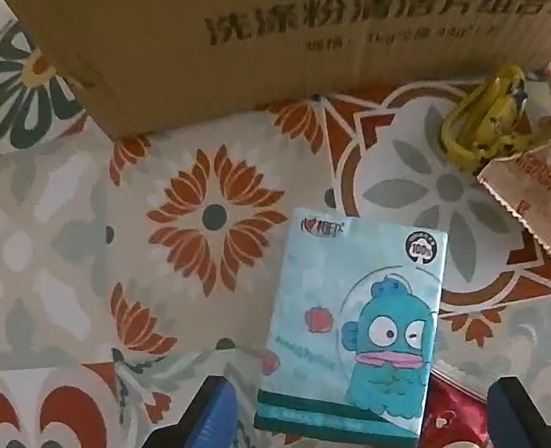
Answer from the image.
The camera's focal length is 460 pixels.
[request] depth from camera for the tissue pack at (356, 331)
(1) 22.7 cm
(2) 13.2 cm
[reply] 2
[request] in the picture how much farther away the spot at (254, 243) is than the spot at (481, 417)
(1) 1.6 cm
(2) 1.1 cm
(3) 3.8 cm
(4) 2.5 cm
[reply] 3
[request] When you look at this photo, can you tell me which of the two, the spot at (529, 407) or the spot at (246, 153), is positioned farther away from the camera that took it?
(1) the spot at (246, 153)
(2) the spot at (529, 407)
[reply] 1
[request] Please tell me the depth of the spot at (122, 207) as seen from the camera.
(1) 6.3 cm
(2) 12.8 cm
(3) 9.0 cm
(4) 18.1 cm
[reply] 4
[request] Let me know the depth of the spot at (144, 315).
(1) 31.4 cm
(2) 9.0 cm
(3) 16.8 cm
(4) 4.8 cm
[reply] 3
